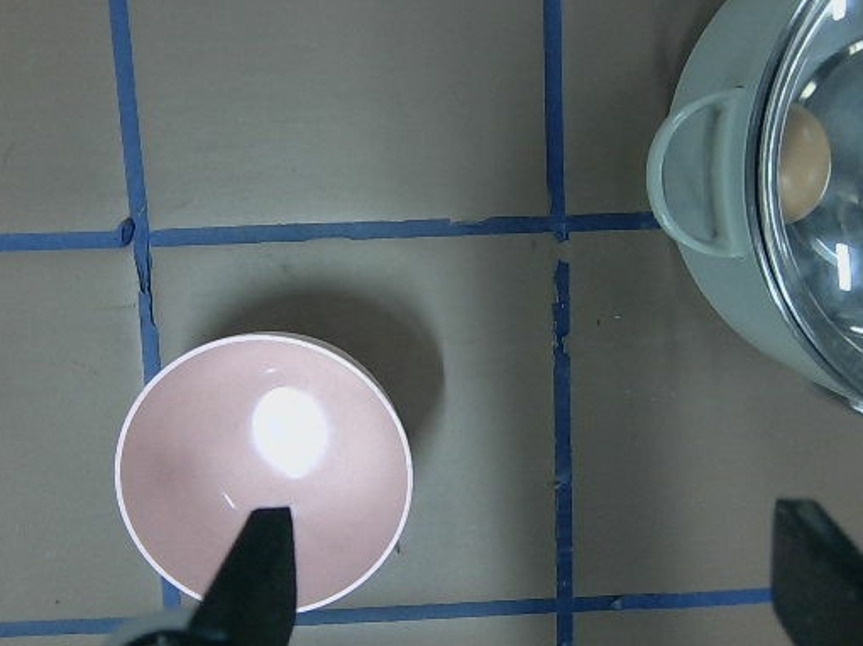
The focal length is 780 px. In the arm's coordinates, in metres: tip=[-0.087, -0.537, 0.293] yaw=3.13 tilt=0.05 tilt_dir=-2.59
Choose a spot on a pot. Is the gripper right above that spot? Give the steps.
Pot: pixel (824, 168)
Spot straight below the gripper: (471, 296)
Gap right in the picture ≈ 0.172 m
Gap up in the picture ≈ 0.071 m
Picture right, in the arm's axes = (cos(yaw), sin(yaw)) = (cos(3.13), sin(3.13)) = (-1.000, 0.012)
Picture up, in the arm's axes = (-sin(yaw), cos(yaw)) = (-0.012, -1.000)
Move = gap right × picture right + gap up × picture up = 0.172 × (-1.000, 0.012) + 0.071 × (-0.012, -1.000) = (-0.173, -0.069) m
Target = tip + move = (-0.087, -0.537) + (-0.173, -0.069) = (-0.260, -0.606) m
Length of the move = √((-0.173)² + (-0.069)²) = 0.186 m
Lined up (within 0.02 m)? 0.186 ≥ 0.02, so no
